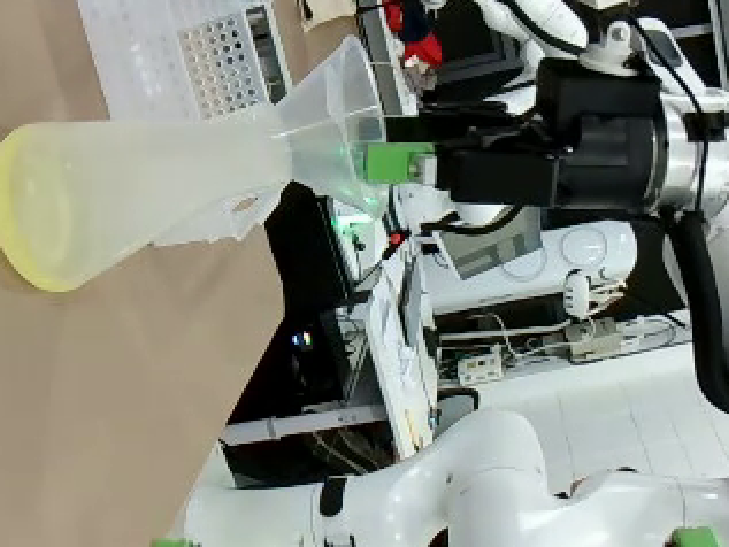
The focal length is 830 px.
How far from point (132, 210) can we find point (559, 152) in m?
0.244

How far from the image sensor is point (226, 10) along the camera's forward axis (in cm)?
69.5

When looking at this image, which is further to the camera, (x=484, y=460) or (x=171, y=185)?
(x=484, y=460)

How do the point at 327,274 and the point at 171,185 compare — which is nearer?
the point at 171,185

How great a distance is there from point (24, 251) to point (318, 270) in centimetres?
149.3

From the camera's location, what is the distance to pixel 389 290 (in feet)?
7.413

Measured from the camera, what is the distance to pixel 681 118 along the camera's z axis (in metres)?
0.468

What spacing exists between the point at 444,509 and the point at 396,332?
136.8 cm

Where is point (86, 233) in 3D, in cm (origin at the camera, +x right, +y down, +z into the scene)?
(-15.9, -2.4, 45.9)

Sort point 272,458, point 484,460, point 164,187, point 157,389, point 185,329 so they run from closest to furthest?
point 164,187, point 157,389, point 185,329, point 484,460, point 272,458

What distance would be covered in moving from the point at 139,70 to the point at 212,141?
0.630ft

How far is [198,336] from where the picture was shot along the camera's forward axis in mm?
710

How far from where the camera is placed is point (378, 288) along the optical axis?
2.083 m

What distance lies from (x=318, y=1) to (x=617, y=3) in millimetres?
1712

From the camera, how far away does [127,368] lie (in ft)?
1.878

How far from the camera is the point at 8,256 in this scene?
1.486ft

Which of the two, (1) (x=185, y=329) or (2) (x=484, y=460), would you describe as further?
(2) (x=484, y=460)

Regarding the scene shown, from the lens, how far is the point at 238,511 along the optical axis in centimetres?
86.4

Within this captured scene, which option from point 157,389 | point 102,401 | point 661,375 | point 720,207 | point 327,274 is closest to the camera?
point 720,207

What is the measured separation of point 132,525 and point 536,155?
351mm

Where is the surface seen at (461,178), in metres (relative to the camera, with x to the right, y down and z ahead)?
(0.053, -0.053, 0.456)

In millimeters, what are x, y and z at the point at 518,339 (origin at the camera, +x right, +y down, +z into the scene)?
(945, 401, 5051)

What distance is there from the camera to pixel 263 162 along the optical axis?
17.93 inches
